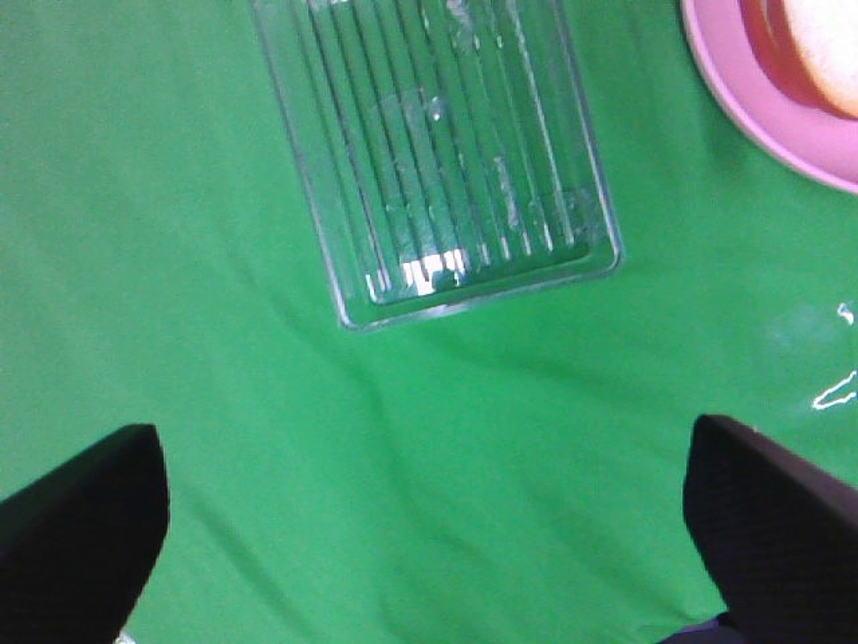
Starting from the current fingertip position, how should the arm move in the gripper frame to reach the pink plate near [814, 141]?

Right 7.1 in, up 1.1 in, forward 8.1 in.

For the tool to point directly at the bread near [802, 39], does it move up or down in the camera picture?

Up.

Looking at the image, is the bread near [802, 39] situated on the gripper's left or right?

Right.

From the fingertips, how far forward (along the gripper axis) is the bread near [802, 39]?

8.3 in.

